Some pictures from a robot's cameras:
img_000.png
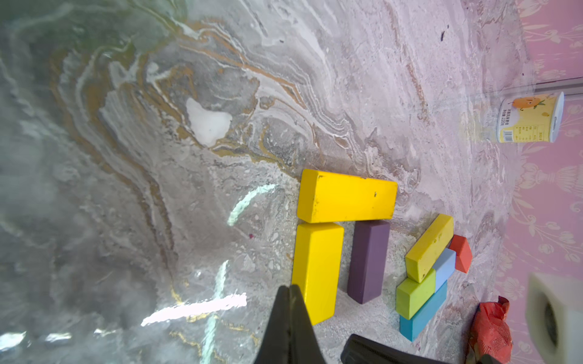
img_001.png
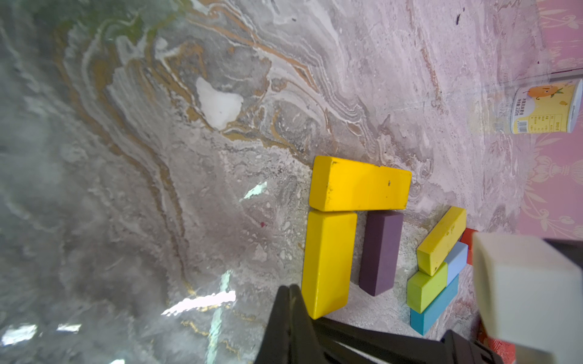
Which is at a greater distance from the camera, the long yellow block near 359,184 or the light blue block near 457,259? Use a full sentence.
When the long yellow block near 359,184 and the light blue block near 457,259 are compared by camera distance, the farther is the light blue block.
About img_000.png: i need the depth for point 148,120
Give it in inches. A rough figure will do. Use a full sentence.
Point 148,120 appears at a camera distance of 3 in.
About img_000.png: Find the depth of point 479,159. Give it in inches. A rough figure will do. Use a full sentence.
Point 479,159 sits 13 in from the camera.
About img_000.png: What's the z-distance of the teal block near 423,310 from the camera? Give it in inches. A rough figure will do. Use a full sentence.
The estimated depth of the teal block near 423,310 from the camera is 9 in.
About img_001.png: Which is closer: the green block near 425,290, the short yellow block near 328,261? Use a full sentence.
Of the green block near 425,290 and the short yellow block near 328,261, the shallower in depth is the short yellow block.
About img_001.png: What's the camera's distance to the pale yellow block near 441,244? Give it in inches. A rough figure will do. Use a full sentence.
Seen from the camera, the pale yellow block near 441,244 lies at a depth of 9 in.
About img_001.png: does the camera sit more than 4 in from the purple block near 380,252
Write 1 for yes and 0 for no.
1
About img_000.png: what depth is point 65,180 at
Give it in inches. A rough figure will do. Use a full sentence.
Seen from the camera, point 65,180 lies at a depth of 3 in.
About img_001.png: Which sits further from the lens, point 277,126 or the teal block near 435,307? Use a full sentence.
Given the teal block near 435,307 and point 277,126, the farther one from the lens is the teal block near 435,307.
